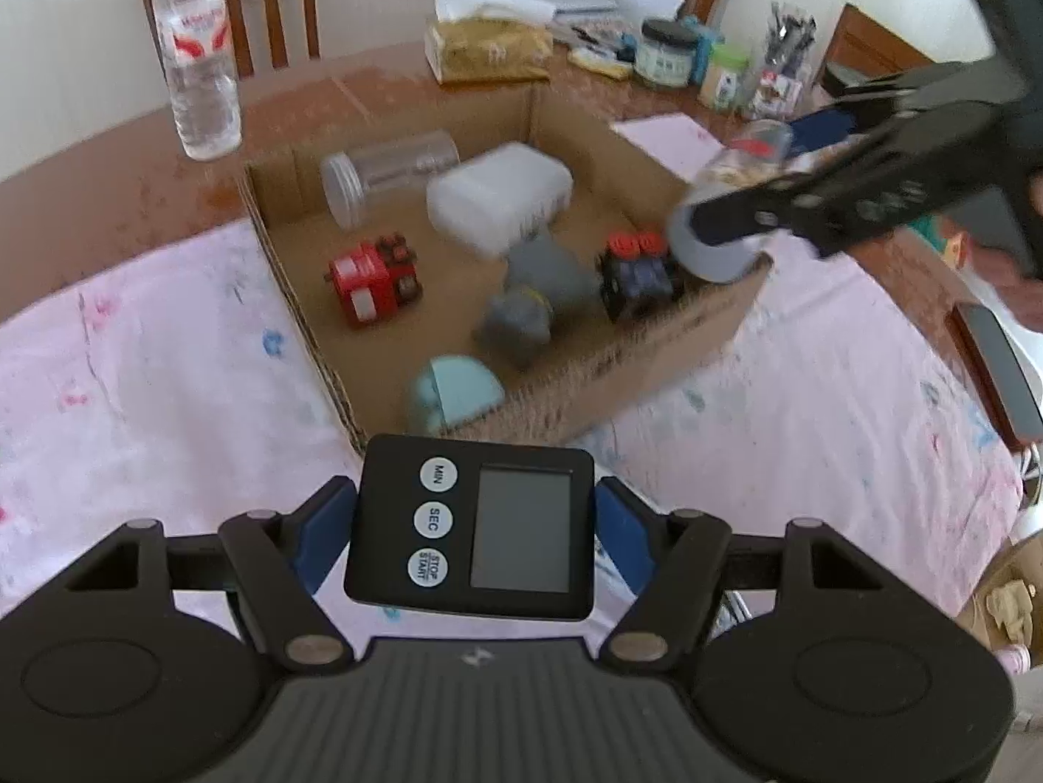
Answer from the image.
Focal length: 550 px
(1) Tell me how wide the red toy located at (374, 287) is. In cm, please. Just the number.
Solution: 4.9
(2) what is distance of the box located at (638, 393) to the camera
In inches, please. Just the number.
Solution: 11.7
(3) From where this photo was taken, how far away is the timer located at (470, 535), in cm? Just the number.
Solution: 14.0
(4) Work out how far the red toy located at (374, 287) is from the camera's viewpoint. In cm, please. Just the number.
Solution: 29.7
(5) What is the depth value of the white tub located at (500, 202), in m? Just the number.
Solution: 0.333
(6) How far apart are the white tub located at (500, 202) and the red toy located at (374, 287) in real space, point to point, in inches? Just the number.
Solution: 3.9
